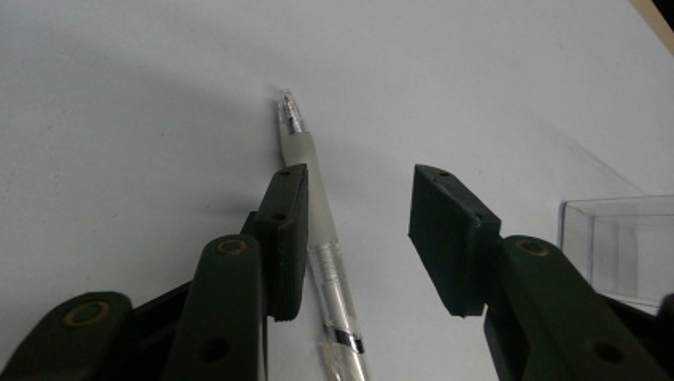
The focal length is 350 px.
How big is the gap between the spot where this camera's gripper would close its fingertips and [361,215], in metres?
0.03

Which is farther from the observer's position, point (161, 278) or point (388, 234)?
point (388, 234)

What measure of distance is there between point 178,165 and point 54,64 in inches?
1.62

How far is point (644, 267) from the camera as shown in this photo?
294 millimetres

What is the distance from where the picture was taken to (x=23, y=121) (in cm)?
8.9

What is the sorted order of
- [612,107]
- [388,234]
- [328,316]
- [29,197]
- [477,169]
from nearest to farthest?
[29,197]
[328,316]
[388,234]
[477,169]
[612,107]

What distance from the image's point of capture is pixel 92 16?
9.9 centimetres

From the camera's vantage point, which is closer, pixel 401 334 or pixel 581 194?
pixel 401 334

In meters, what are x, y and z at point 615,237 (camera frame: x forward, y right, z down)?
(0.266, 0.217, 0.036)

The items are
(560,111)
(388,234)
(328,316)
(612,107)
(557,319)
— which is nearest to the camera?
(557,319)

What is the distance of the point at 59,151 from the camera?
0.304ft

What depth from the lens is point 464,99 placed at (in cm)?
18.3

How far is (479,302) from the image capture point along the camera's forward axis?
7.7 centimetres

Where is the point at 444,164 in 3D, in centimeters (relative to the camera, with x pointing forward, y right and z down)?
(17.1, 5.3, -1.3)

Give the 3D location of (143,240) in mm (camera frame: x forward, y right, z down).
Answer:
(101, -57, 15)

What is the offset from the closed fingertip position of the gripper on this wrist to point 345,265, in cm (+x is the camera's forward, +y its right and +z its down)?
(2.4, -0.6, 2.2)

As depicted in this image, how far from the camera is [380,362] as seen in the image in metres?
0.14

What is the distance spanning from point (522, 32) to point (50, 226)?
0.26 metres

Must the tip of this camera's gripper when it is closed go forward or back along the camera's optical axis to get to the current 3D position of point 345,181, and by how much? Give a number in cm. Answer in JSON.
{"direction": "forward", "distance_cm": 2.6}

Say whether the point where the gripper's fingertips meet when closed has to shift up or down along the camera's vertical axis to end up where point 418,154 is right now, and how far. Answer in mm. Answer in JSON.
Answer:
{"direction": "up", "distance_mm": 24}

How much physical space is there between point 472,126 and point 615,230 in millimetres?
179

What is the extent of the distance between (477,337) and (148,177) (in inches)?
6.58

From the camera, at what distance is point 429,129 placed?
0.17 meters

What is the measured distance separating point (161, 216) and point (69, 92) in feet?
0.14

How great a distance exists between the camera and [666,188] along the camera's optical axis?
0.34 meters
